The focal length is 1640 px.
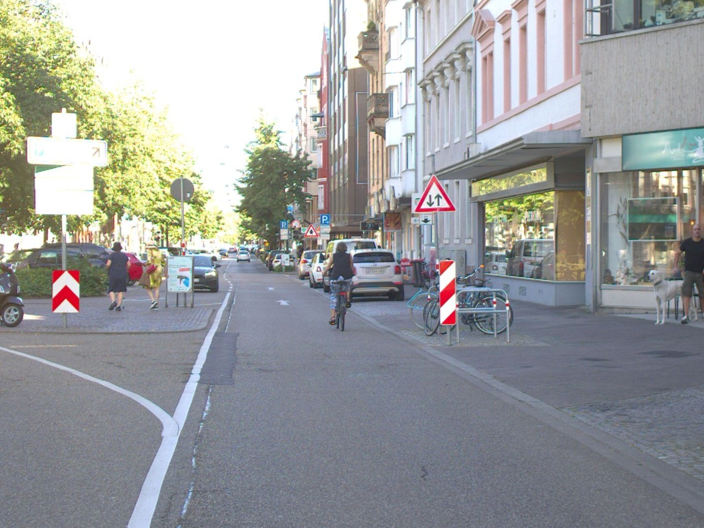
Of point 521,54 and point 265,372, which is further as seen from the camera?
point 521,54

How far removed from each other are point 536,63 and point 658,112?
39.7 feet

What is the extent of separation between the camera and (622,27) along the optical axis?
1334 inches

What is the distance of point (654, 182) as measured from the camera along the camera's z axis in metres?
33.8

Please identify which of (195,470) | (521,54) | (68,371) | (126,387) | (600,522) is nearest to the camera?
(600,522)

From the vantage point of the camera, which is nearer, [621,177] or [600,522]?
[600,522]

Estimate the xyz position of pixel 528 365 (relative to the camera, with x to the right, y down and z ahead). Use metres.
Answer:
(2.23, 1.27, 20.69)

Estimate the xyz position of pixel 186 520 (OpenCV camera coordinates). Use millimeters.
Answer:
(-913, 1401, 9034)

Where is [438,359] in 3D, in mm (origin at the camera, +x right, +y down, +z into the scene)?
(1155, 1262, 21797)

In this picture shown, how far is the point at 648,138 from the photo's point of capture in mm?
32302

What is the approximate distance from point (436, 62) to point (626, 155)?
114 ft

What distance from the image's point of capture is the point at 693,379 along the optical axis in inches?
707

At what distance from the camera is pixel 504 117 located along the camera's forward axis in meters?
49.7

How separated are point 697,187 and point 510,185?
1330 cm

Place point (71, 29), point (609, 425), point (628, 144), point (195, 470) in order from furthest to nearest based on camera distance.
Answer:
point (71, 29) > point (628, 144) > point (609, 425) > point (195, 470)

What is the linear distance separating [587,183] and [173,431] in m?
26.6

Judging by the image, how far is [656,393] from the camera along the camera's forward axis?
1667 cm

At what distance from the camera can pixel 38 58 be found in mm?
53265

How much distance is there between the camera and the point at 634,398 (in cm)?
1627

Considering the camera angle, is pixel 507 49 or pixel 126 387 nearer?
pixel 126 387

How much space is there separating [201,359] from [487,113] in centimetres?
3463

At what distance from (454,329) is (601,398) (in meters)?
13.3

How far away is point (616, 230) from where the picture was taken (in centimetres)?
3379
